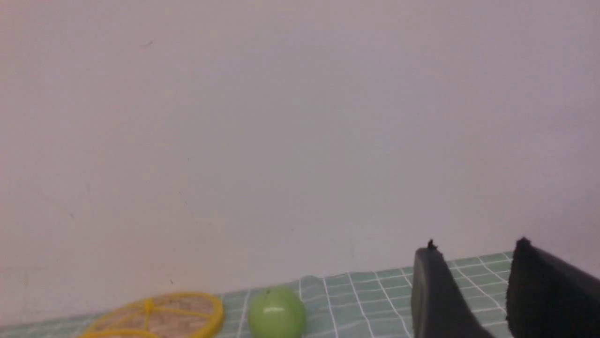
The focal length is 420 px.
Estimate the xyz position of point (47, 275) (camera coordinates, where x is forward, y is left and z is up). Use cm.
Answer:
(72.4, 44.4, -16.7)

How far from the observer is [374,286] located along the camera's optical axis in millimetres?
692

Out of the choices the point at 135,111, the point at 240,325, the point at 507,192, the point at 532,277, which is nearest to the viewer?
the point at 532,277

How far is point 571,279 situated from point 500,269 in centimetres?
66.1

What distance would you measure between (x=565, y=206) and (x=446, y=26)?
36.3cm

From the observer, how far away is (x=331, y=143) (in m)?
0.689

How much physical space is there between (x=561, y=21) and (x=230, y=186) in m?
0.580

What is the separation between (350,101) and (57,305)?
60.8cm

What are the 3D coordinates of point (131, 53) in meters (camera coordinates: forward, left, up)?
(0.652, 0.271, 0.188)

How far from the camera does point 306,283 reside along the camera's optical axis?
0.742 metres

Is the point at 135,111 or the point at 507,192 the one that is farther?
the point at 507,192

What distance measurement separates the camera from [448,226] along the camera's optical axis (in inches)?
28.53

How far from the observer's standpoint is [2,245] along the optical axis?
0.711 m

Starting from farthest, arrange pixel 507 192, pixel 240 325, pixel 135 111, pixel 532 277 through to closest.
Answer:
pixel 507 192, pixel 135 111, pixel 240 325, pixel 532 277

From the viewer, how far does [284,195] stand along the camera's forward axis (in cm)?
70.5

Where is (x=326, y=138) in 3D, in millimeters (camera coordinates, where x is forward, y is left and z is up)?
(686, -27, 62)

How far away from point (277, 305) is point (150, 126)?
346 mm

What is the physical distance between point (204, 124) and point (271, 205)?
0.171 meters

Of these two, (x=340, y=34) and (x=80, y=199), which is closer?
(x=340, y=34)

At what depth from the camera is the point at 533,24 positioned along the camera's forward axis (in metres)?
0.658

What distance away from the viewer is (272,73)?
2.173 ft

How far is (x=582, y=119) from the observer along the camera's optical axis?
69.1 cm

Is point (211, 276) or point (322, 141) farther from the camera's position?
point (211, 276)
